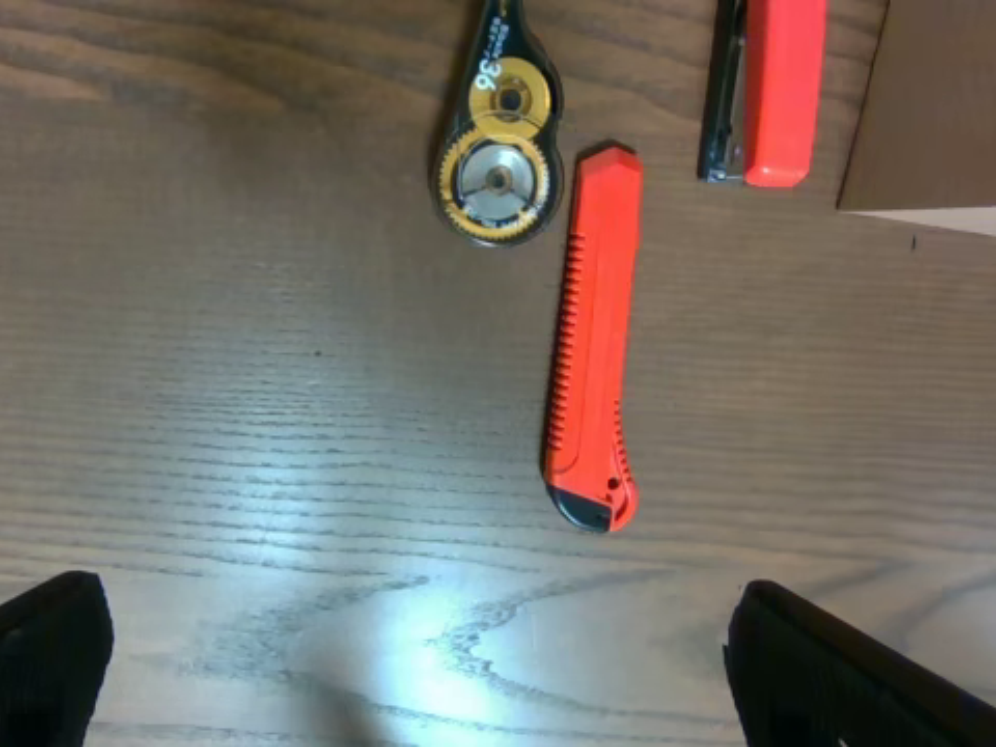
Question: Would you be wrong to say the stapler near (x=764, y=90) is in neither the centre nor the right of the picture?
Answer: yes

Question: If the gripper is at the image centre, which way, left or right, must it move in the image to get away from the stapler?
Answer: left

